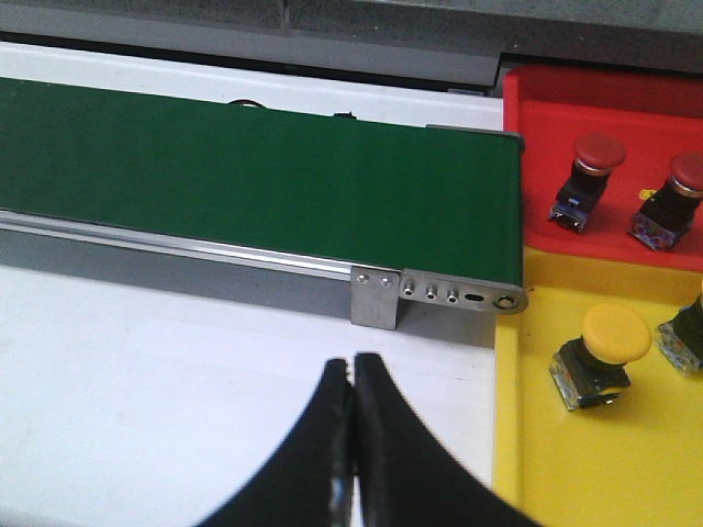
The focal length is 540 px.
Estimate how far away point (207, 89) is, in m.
0.597
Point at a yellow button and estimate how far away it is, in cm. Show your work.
Location: (616, 334)
Edges: (582, 333), (650, 333)
Span in pixels = 650 - 582 = 68 px
Real span ≈ 3.7 cm
Depth = focal length × real span / span in pixels = 540 × 3.7 / 68 = 29.4 cm
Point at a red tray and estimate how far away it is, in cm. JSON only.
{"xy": [653, 112], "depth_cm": 56.0}
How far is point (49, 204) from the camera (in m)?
0.389
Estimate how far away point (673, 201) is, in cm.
40.8
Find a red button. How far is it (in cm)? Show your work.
Location: (599, 150)
Edges: (576, 150), (625, 150)
Span in pixels = 625 - 576 = 49 px
Real span ≈ 3.6 cm
Depth = focal length × real span / span in pixels = 540 × 3.6 / 49 = 39.7 cm
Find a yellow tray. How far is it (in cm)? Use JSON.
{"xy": [621, 463], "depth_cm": 33.7}
